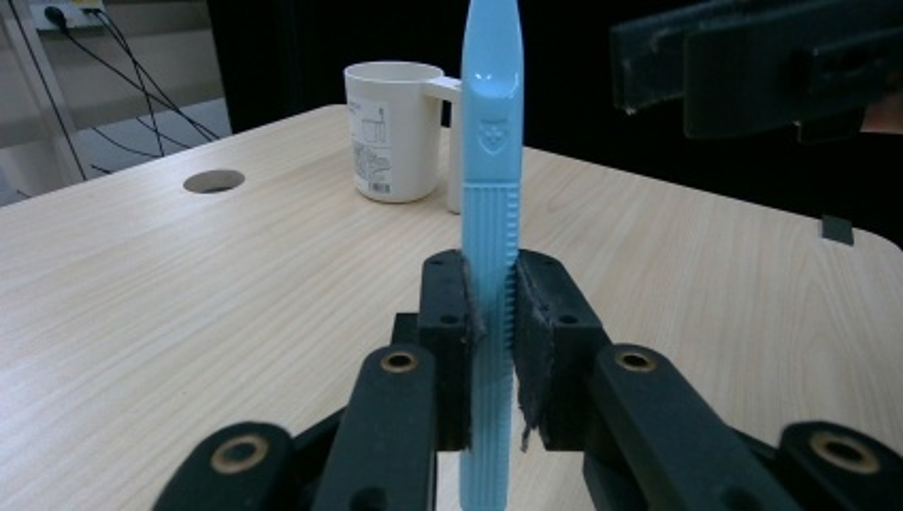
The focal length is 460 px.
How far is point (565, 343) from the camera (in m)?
0.070
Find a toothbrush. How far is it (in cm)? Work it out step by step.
Pixel: (490, 192)
Endpoints: (463, 255), (518, 255)
Size in the image = 518 − 463 = 55 px
Physical size ≈ 1.0 cm
Depth = focal length × physical size / size in the image = 460 × 1.0 / 55 = 8.4 cm
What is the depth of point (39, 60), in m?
1.121
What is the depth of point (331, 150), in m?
0.466
